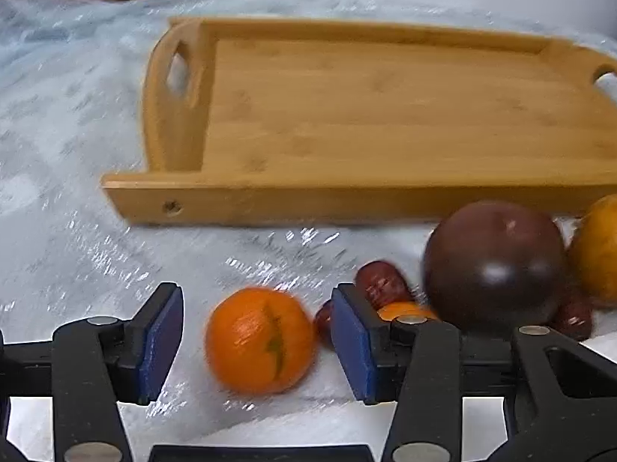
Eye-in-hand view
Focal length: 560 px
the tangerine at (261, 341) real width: 3.9 cm
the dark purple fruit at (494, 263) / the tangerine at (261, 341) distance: 9.5 cm
